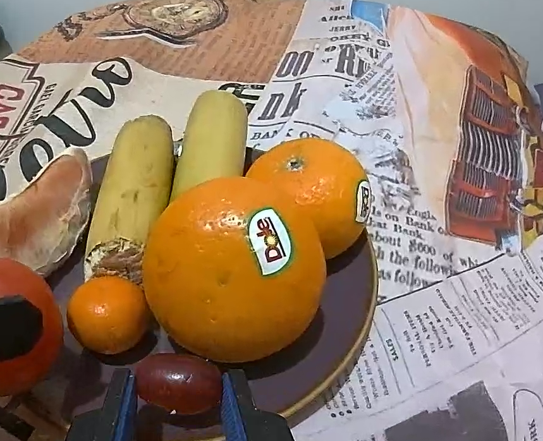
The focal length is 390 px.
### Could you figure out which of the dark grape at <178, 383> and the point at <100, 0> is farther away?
the point at <100, 0>

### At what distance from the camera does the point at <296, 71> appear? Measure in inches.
14.0 in

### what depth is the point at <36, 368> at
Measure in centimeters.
10.2 cm

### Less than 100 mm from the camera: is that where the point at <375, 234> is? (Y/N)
N

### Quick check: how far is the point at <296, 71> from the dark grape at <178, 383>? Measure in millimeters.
318 mm

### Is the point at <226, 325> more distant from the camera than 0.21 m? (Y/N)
N

